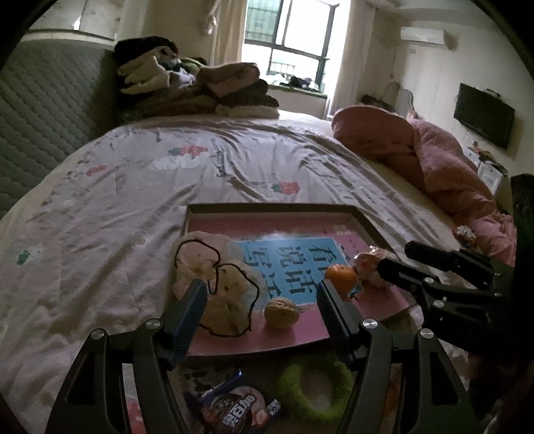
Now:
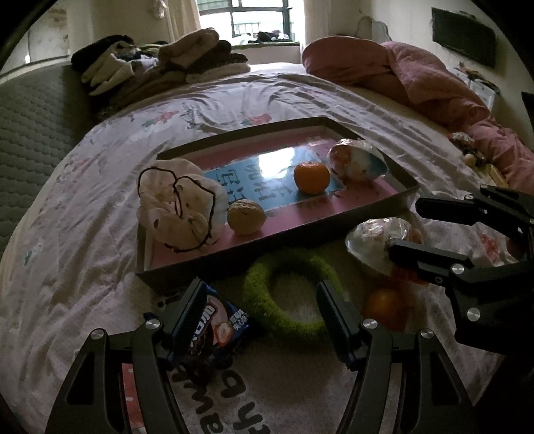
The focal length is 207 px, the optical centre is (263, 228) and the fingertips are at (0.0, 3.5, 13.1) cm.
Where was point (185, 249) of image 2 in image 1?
[221, 334]
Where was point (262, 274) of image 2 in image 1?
[298, 374]
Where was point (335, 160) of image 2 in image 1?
[362, 266]
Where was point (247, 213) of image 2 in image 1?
[286, 313]
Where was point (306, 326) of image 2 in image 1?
[327, 414]
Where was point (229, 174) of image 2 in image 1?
[260, 253]
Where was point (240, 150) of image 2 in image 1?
[270, 223]
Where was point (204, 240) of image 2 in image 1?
[243, 332]
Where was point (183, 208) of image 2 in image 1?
[219, 287]
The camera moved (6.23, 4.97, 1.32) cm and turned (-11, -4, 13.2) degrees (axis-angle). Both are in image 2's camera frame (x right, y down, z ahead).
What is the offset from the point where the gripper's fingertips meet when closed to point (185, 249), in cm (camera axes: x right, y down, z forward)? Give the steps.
Same point in image 1: (221, 334)
Lens distortion: large, but it has little effect on this depth
Corrected for the turn = (221, 334) rotated by (11, 4, -13.2) degrees = (257, 292)
Parallax in x = 257 - 185 = 72 px
Pixels from centre = 257 - 263 = -6 px
Depth = (focal length × move right - pixels from centre × move ahead) / parallax = (207 × 6.23 - (-6) × 1.32) / 72 = (1289.61 - (-7.92)) / 72 = 1297.53 / 72 = 18.0 cm
Right of the camera ≈ -7.3 cm
Down from the camera ≈ 1.9 cm
Offset = (right, down, depth) - fingertips = (-7.3, 1.9, 18.0) - (0.0, 3.5, 13.1) = (-7.3, -1.6, 4.9) cm
Between the fingers? no
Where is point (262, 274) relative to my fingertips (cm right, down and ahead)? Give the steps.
Same point in image 1: (298, 374)
Lens distortion: too large to triangulate
Depth by eye ≈ 14.0 cm
Right of the camera = (x - centre x) × depth / focal length = (262 - 263) × 14.0 / 207 = -0.1 cm
Down from the camera = (y - centre y) × depth / focal length = (274 - 228) × 14.0 / 207 = 3.1 cm
Offset = (right, down, depth) - fingertips = (-0.1, 3.1, 14.0) - (0.0, 3.5, 13.1) = (-0.1, -0.4, 0.9) cm
Between the fingers? maybe
